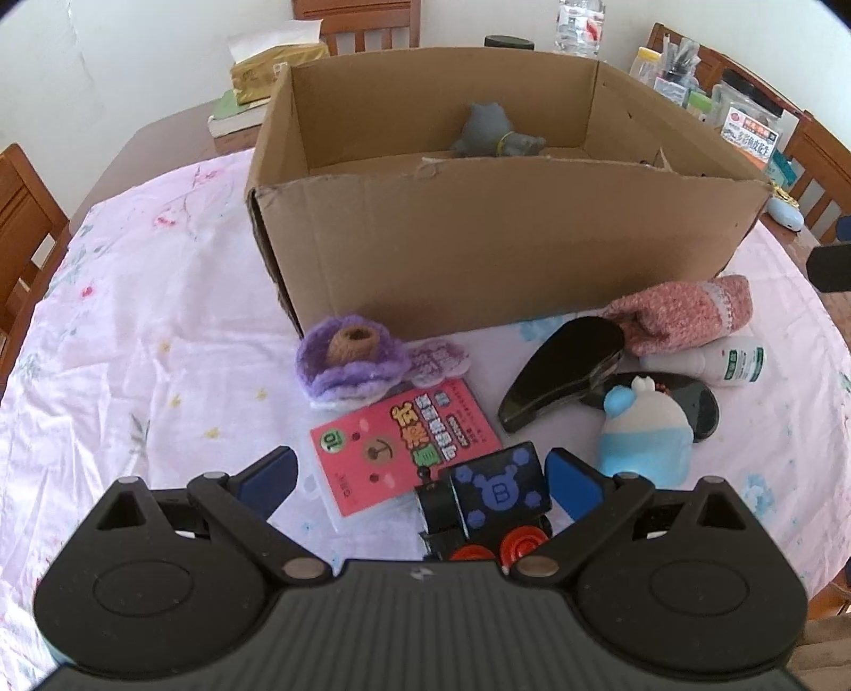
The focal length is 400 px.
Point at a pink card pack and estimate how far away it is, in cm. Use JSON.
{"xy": [405, 441], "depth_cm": 17.3}
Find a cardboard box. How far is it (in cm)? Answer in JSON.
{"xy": [506, 250], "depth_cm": 16.6}
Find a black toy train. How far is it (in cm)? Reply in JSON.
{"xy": [500, 495], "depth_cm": 13.0}
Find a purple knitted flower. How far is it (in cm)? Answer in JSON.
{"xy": [349, 362], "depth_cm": 15.8}
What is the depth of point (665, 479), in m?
0.137
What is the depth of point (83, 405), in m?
0.184
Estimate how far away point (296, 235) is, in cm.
13.8
